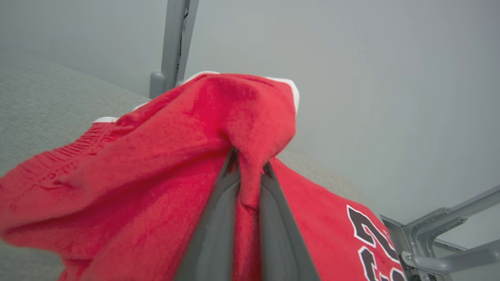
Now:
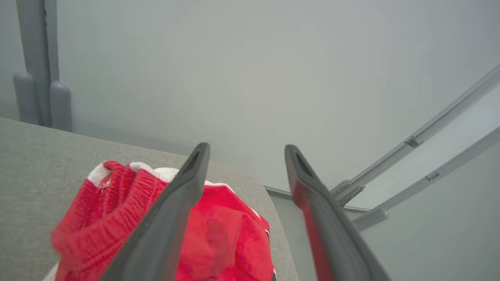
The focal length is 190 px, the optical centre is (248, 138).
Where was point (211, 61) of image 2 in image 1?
[315, 68]
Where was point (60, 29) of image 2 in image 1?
[197, 39]
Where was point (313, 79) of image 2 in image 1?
[421, 90]
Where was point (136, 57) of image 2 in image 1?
[249, 64]
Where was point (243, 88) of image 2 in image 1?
[340, 95]
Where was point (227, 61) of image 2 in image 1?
[330, 68]
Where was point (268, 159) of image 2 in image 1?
[349, 171]
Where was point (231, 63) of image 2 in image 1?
[334, 70]
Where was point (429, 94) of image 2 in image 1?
out of view
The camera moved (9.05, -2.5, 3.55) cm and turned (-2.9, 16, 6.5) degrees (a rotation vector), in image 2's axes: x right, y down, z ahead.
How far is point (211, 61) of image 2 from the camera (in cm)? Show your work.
Same point in image 1: (315, 68)
Lens distortion: small
With the camera's turn undone = (315, 68) rotated by (2.9, -16, -6.5) degrees = (252, 57)
Shift in x = 252 - 211 = 41 px
Pixels from centre = 252 - 248 = 4 px
Depth = (focal length * move right - pixels from centre * move ahead) / shift = (190 * 9.05 - 4 * 3.55) / 41 = (1719.5 - 14.2) / 41 = 1705.3 / 41 = 41.6 cm
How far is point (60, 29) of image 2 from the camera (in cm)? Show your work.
Same point in image 1: (197, 39)
Lens distortion: too large to triangulate
Depth: about 32.6 cm
